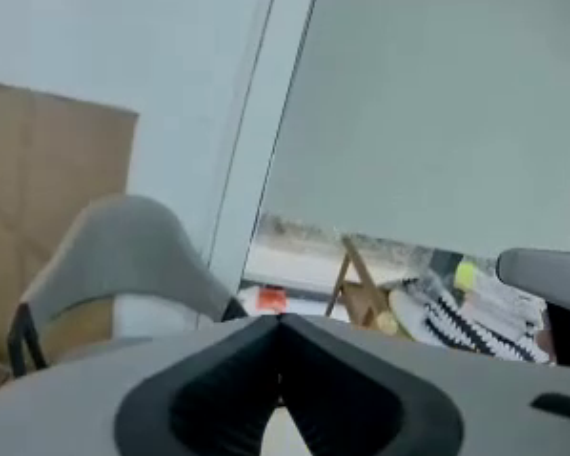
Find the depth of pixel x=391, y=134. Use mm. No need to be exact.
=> 976
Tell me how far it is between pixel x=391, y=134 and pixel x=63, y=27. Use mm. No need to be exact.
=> 1121
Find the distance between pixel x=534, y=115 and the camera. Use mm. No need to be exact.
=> 1020
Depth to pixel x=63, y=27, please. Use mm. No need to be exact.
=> 554
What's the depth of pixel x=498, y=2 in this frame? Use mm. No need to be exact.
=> 814
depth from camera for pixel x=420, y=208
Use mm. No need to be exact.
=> 1101
